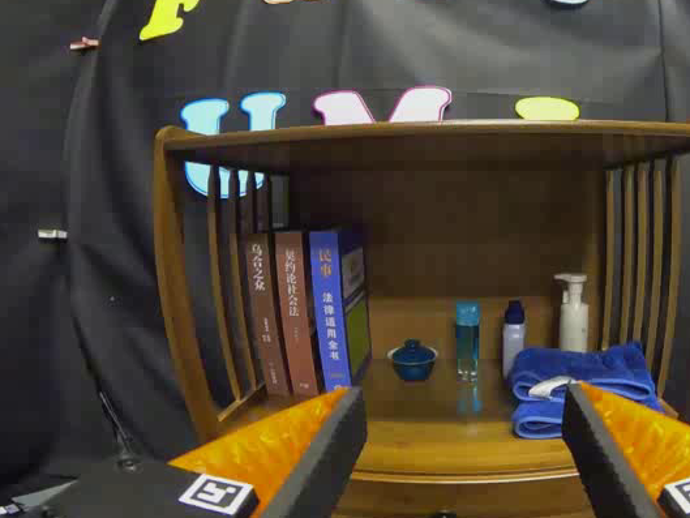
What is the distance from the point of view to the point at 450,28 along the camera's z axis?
1.030 m

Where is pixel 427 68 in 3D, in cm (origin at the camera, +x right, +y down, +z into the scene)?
(19.9, -59.4, 104.4)

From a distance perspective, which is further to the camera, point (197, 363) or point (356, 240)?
point (356, 240)

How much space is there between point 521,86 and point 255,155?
85.9 centimetres

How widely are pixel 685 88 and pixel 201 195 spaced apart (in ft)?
4.740

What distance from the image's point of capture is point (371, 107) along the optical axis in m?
1.086

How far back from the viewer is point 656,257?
0.429 m

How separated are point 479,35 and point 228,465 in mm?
1265

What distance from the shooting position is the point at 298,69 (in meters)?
1.129

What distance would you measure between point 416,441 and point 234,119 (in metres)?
1.071

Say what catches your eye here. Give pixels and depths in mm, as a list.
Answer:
- pump bottle (573, 315): 610 mm
- blue-capped bottle (466, 339): 640 mm
- small blue bowl (412, 360): 648 mm
- countertop (437, 439): 480 mm
- wooden cabinet (444, 292): 760 mm

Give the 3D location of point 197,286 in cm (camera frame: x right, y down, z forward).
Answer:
(-44.2, 9.8, 121.9)

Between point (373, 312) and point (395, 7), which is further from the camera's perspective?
point (395, 7)

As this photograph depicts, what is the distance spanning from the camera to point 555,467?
36.6cm

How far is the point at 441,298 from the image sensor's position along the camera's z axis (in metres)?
0.763

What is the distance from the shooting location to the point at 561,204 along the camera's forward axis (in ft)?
2.241

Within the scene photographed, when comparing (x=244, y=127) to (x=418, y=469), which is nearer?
(x=418, y=469)

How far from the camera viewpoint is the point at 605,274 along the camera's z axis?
25.87 inches
